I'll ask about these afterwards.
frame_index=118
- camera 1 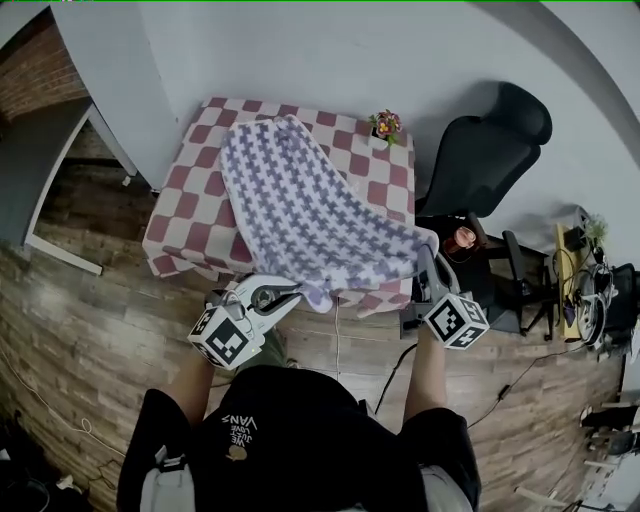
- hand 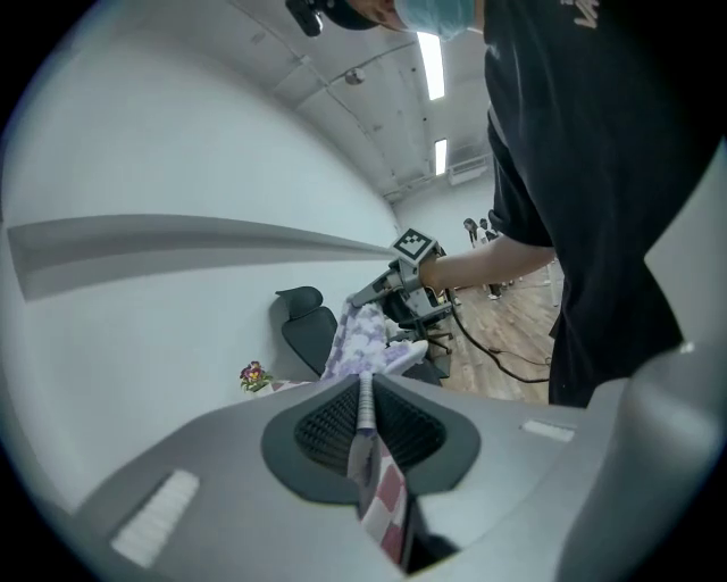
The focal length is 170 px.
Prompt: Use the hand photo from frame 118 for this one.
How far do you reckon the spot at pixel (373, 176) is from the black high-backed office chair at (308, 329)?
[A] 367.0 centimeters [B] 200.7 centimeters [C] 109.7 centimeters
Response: [A] 367.0 centimeters

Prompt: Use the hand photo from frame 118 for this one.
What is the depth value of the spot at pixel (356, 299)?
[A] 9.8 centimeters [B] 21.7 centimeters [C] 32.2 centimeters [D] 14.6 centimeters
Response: [C] 32.2 centimeters

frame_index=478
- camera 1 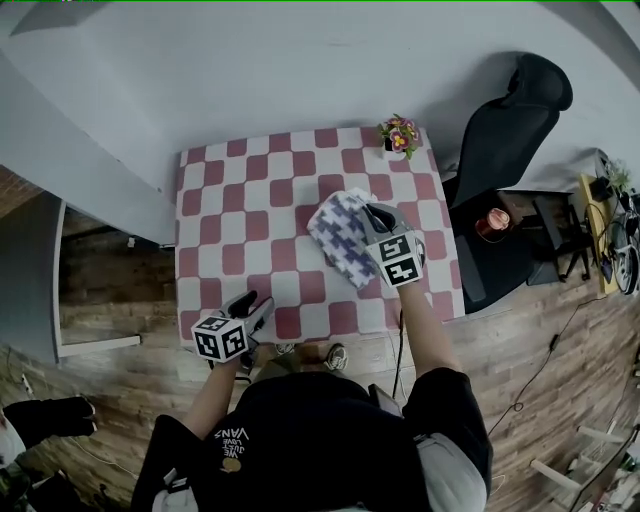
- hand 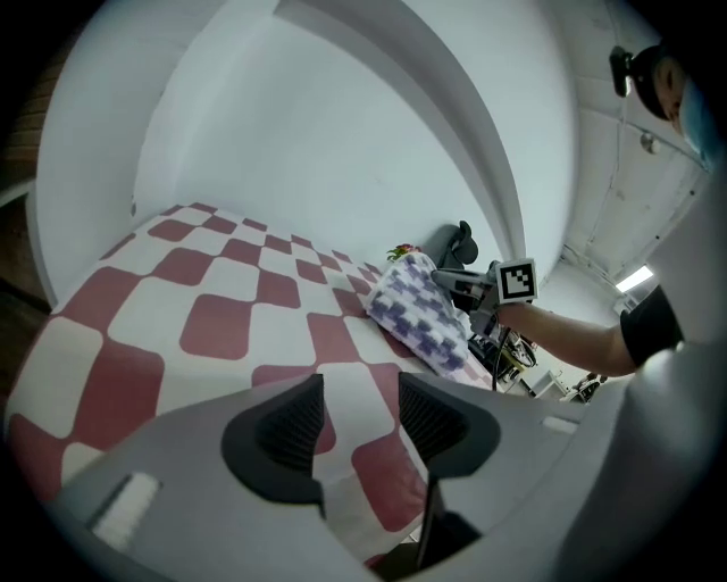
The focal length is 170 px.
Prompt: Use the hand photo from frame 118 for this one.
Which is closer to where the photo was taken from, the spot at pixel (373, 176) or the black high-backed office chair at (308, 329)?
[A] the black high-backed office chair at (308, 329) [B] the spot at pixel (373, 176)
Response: [A] the black high-backed office chair at (308, 329)

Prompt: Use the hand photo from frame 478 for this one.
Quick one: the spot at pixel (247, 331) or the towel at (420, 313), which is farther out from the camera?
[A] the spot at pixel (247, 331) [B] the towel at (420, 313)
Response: [B] the towel at (420, 313)

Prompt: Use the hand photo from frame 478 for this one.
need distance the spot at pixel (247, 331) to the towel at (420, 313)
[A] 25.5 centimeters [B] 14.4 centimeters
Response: [A] 25.5 centimeters

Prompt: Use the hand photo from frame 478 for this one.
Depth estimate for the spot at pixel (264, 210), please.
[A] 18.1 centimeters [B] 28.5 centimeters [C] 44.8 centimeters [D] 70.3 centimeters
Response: [C] 44.8 centimeters

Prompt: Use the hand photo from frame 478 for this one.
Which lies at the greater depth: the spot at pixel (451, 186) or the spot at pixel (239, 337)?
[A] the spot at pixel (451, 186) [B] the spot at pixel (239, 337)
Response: [A] the spot at pixel (451, 186)

